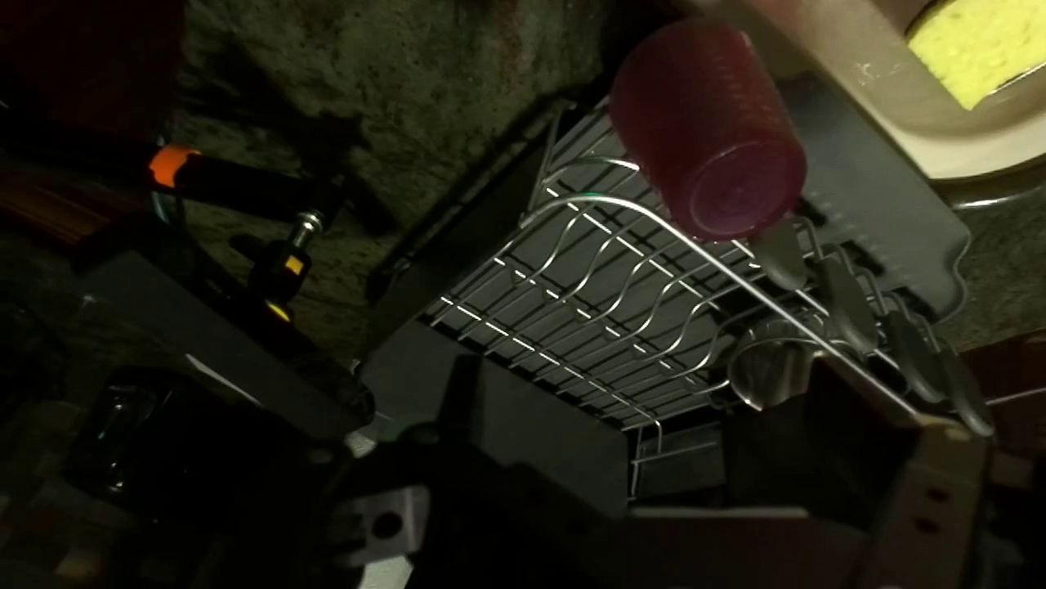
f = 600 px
In camera coordinates, the translucent pink plastic tumbler has a depth of 242 millimetres.
The longest side of the translucent pink plastic tumbler is approximately 101 millimetres.
